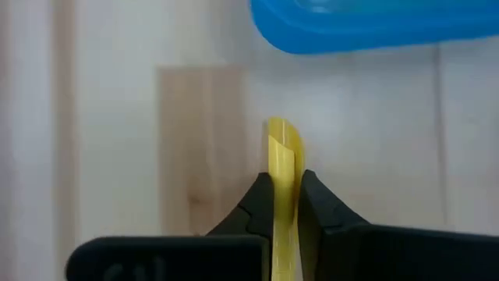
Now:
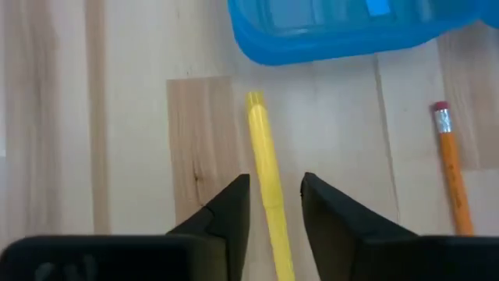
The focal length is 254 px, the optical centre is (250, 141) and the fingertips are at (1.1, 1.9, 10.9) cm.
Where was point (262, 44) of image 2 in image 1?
[289, 24]
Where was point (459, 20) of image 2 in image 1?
out of view
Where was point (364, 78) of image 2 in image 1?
[420, 74]
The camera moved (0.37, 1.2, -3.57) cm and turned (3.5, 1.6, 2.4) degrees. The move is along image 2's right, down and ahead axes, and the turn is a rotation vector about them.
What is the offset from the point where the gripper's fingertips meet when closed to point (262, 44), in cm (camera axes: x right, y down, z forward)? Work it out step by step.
Same point in image 1: (289, 24)
Lens distortion: small
Without the rotation = (289, 24) rotated by (-3.5, -1.6, -2.4) degrees = (276, 41)
Disparity in x = 276 − 262 = 14 px
Pixels from centre = 276 − 250 = 26 px
Depth = (focal length × move right − pixels from centre × move ahead) / disparity = (254 × 0.37 − 26 × (-3.57)) / 14 = (93.98 − (-92.82)) / 14 = 186.8 / 14 = 13.3 cm
Right of the camera = (x − centre x) × depth / focal length = (262 − 250) × 13.3 / 254 = 0.6 cm
Down from the camera = (y − centre y) × depth / focal length = (44 − 141) × 13.3 / 254 = -5.1 cm
Offset = (right, down, depth) − fingertips = (0.6, -5.1, 13.3) − (1.1, 1.9, 10.9) = (-0.5, -7.0, 2.4) cm
Between the fingers? no
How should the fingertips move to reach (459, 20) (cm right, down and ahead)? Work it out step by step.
Same point in image 1: out of view, so can't triangulate
Estimated depth ≈ 13.2 cm
Right of the camera ≈ 11.0 cm
Down from the camera ≈ -6.4 cm
Offset = (right, down, depth) − fingertips = (11.0, -6.4, 13.2) − (1.1, 1.9, 10.9) = (9.9, -8.3, 2.3) cm
Between the fingers? no
